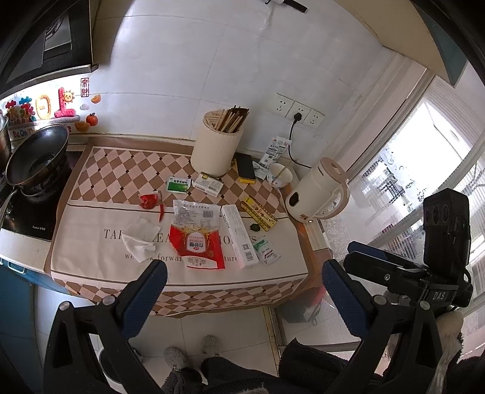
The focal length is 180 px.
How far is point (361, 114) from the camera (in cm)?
61.8
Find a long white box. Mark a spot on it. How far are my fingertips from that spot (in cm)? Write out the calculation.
Where the fingertips would meet: pixel (242, 251), depth ≈ 13.1 cm
Long white box: pixel (239, 234), depth ≈ 57.1 cm
Forward = object depth - fingertip depth = 57.1 - 13.1 = 44.0 cm
Right of the fingertips ≈ -1.0 cm
Down from the fingertips ≈ 6.4 cm
Total distance = sqrt(forward^2 + right^2 + down^2) = sqrt(44.0^2 + (-1.0)^2 + 6.4^2) = 44.5 cm
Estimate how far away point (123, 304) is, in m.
0.062
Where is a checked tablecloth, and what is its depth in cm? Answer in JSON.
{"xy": [100, 264], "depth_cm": 36.6}
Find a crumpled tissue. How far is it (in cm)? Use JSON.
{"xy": [139, 239], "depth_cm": 45.7}
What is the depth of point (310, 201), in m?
0.631
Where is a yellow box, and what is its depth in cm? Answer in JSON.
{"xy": [259, 213], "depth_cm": 67.4}
